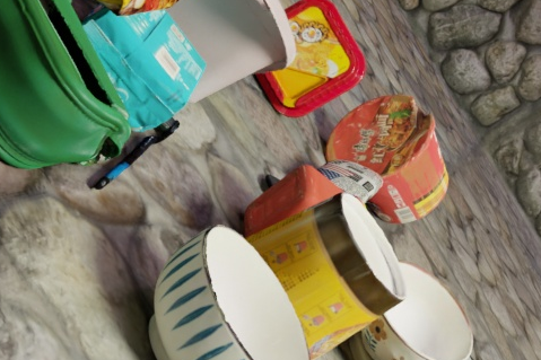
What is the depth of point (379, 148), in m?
1.219
